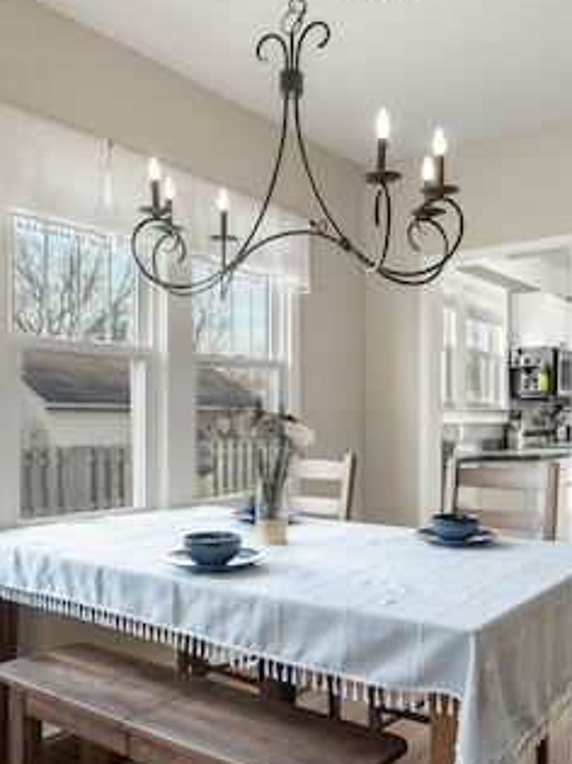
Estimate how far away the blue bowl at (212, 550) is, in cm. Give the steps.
Opposite edges: (182, 547), (241, 547)
Real span ≈ 15.4 cm
Span in the image = 241 - 182 = 59 px
Focal length ≈ 730 px
Depth = focal length × real span / span in the image = 730 × 15.4 / 59 = 190.5 cm
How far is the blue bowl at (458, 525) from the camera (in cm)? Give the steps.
Opposite edges: (430, 527), (479, 527)
Real span ≈ 14.9 cm
Span in the image = 479 - 430 = 49 px
Depth = focal length × real span / span in the image = 730 × 14.9 / 49 = 222.0 cm
